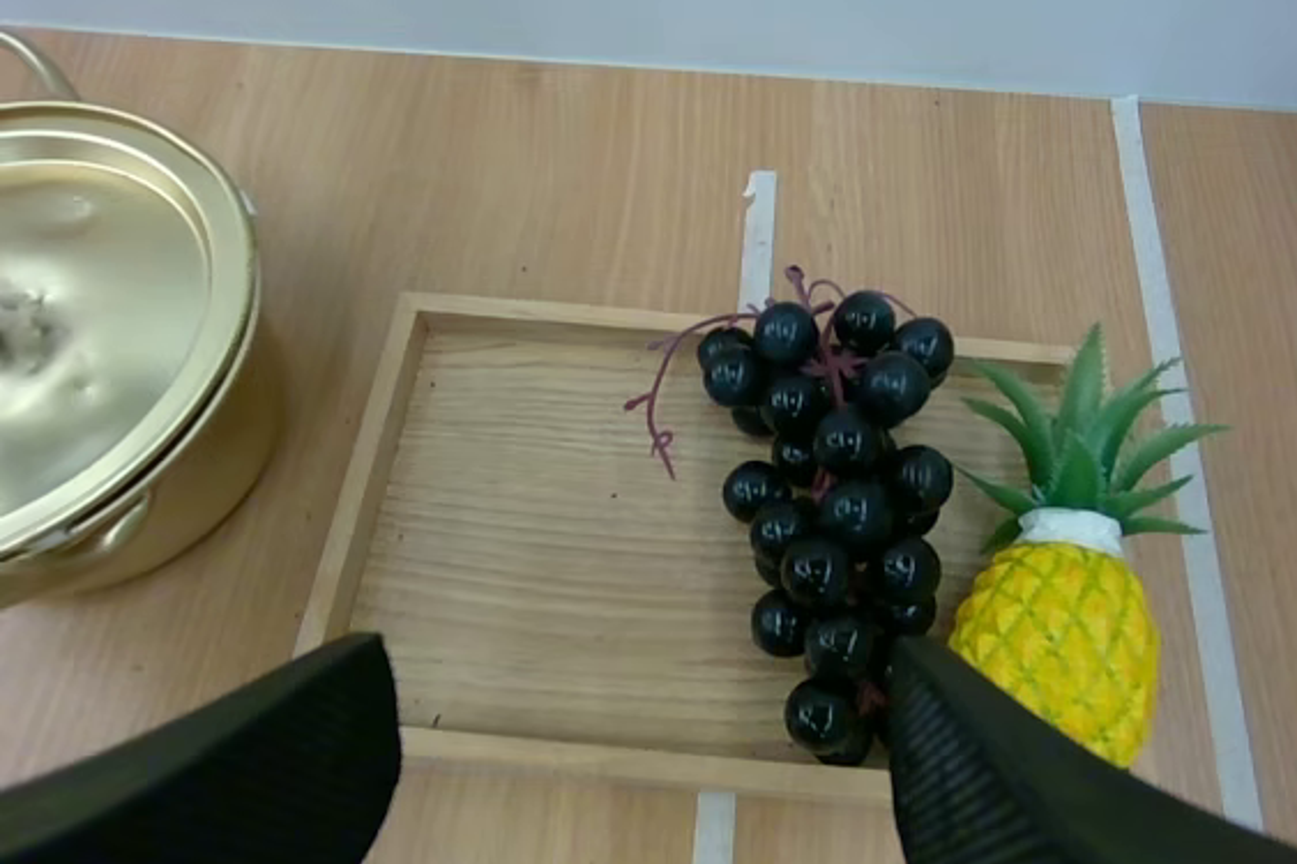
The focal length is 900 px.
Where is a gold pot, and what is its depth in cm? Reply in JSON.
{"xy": [134, 367], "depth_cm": 25.8}
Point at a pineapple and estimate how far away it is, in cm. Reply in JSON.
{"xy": [1056, 625], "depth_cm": 23.7}
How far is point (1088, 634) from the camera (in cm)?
23.5
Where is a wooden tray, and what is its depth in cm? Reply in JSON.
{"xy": [560, 595], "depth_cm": 29.6}
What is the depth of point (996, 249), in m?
0.373
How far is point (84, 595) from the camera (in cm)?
30.2
